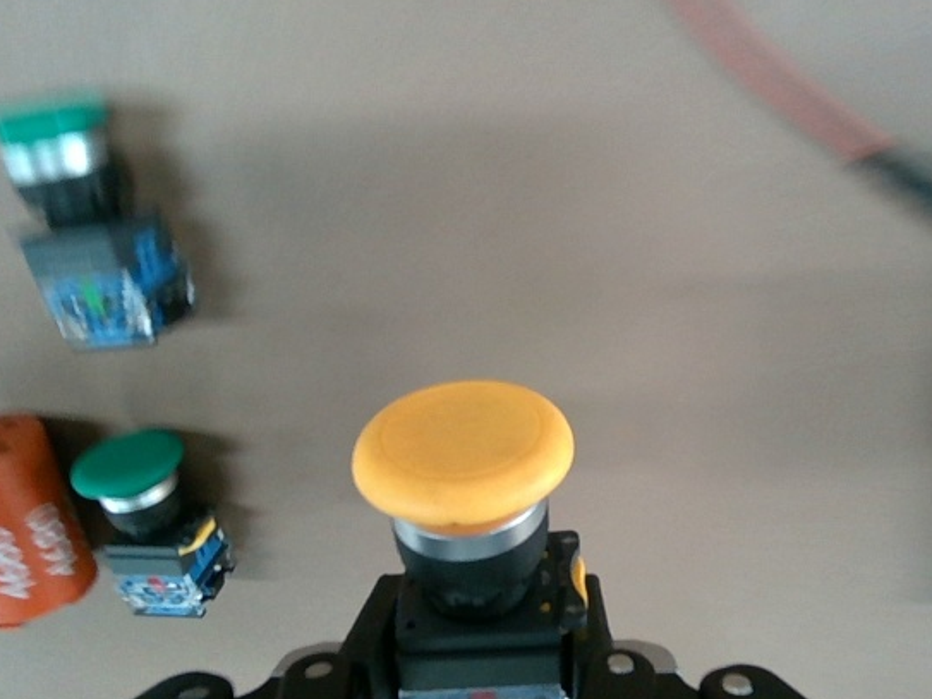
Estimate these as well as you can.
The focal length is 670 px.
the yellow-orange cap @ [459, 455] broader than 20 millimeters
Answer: yes
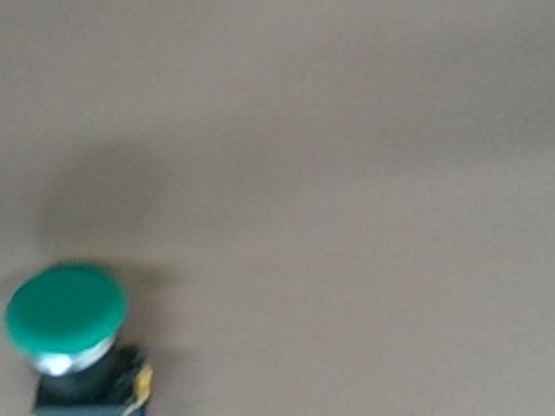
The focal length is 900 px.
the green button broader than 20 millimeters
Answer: yes
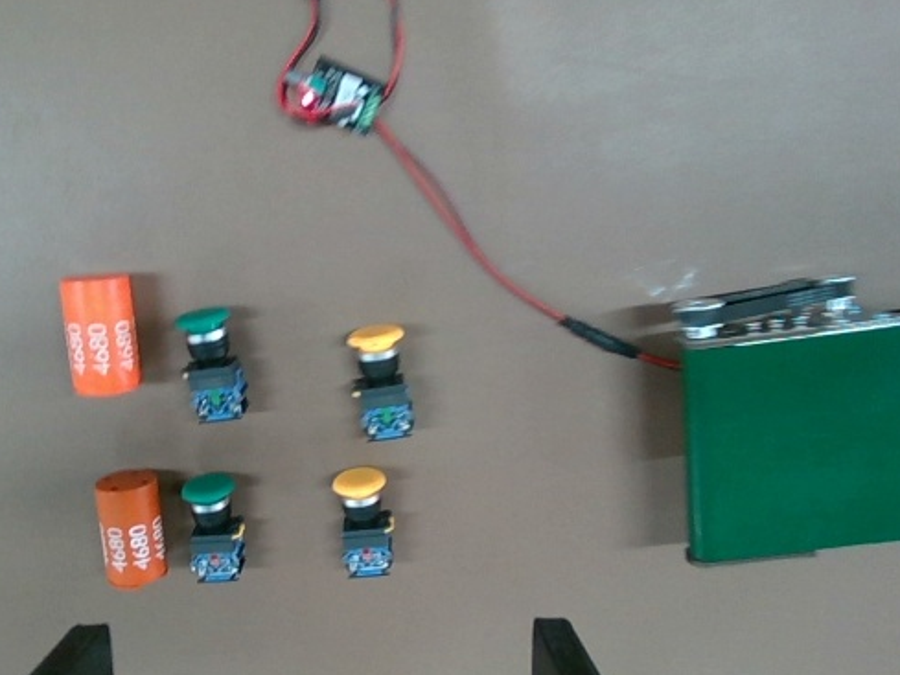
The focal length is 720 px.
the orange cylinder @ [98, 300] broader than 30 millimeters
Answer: yes
